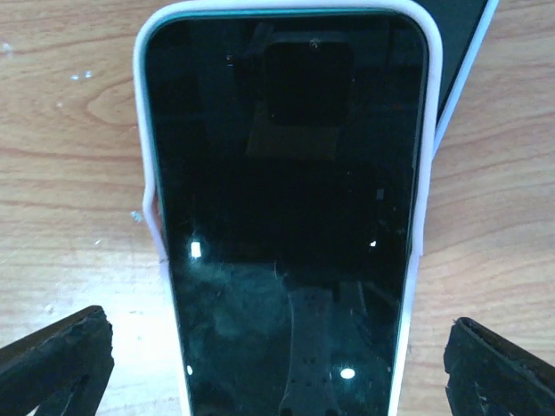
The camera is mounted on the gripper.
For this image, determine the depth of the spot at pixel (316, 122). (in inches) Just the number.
3.5
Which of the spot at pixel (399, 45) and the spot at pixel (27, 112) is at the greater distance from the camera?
spot at pixel (27, 112)
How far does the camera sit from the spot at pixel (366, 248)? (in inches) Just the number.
3.9
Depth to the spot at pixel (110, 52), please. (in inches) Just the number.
4.3
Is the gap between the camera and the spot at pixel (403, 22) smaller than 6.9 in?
yes
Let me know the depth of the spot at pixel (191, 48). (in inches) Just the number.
3.3
